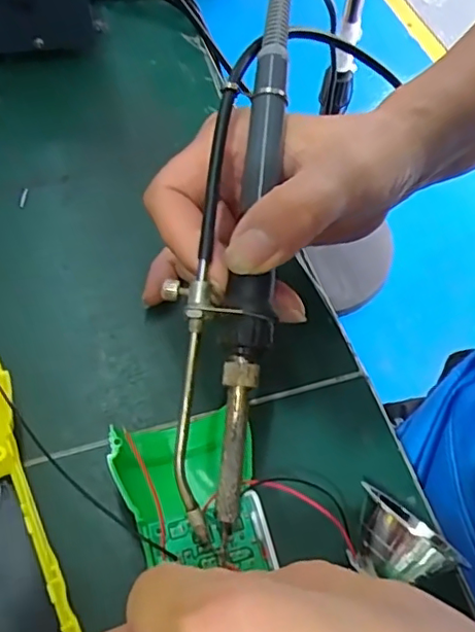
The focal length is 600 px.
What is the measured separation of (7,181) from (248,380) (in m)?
0.192

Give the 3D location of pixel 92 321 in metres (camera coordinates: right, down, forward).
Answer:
(-0.068, 0.003, 0.278)

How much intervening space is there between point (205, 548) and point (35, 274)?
15.8 centimetres

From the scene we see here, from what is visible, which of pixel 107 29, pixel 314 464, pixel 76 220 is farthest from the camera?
pixel 107 29

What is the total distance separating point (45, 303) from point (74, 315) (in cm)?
1.6

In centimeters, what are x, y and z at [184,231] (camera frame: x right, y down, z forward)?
(-1.9, -3.1, 21.9)

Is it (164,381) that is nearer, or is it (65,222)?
(164,381)

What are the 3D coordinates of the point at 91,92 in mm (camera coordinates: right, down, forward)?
(-91, -139, 364)

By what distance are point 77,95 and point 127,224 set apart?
108 millimetres

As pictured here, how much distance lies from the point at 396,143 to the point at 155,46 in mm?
220

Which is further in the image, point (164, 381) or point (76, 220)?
point (76, 220)

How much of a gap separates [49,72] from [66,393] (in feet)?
0.727

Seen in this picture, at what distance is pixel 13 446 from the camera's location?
0.223 meters

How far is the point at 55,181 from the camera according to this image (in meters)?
0.322

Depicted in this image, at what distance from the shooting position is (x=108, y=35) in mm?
393

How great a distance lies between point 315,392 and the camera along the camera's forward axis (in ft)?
0.881

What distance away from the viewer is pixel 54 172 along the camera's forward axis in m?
0.325

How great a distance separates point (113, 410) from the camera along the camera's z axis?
25.6 centimetres

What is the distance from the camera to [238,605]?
12.7 centimetres

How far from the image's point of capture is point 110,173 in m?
0.333

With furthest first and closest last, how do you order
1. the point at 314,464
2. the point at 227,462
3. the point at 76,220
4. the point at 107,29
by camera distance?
1. the point at 107,29
2. the point at 76,220
3. the point at 314,464
4. the point at 227,462

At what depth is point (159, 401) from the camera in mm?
258
